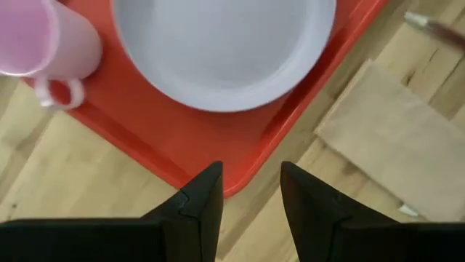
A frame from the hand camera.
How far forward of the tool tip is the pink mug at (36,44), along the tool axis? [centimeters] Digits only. 15.9
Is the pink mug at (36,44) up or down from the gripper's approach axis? up
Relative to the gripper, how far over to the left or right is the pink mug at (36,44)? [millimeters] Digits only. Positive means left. +214
